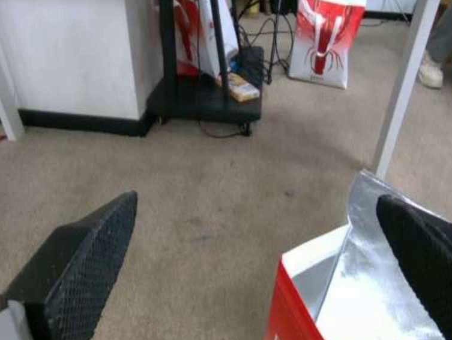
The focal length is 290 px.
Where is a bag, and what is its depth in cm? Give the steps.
Position in the image: (329, 19)
Edge pixels: (295, 31), (352, 42)
Span in the image = sqrt((352 - 295)^2 + (42 - 31)^2) = 58 px
Actual span: about 26.2 cm
Distance from the camera = focal length * actual span / span in the image = 290 * 26.2 / 58 = 131.0 cm
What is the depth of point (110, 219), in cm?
9.5
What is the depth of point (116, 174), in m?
0.888
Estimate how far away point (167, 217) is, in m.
0.769
